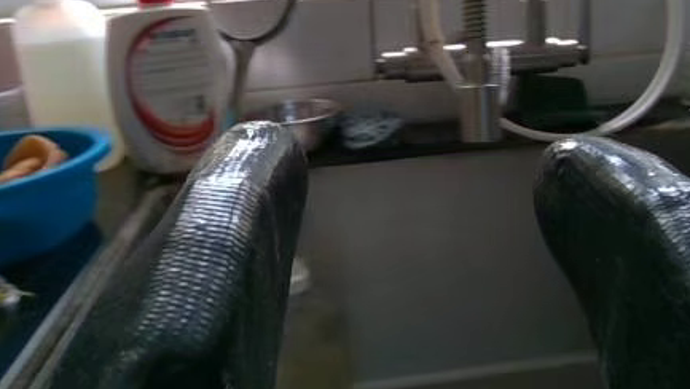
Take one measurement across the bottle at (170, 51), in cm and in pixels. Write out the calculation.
Physical size ≈ 9.4 cm
Edge pixels: (109, 56), (230, 48)
Size in the image = √((230 − 109)² + (56 − 48)²) = 121 px
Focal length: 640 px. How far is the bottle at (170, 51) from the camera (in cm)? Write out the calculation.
Distance = focal length × physical size / size in the image = 640 × 9.4 / 121 = 49.7 cm
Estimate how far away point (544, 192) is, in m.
0.105
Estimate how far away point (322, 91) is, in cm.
57.8
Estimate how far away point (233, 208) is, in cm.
6.9
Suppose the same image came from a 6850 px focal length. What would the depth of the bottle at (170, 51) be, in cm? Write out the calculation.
Distance = focal length × physical size / size in the image = 6850 × 9.4 / 121 = 532.1 cm
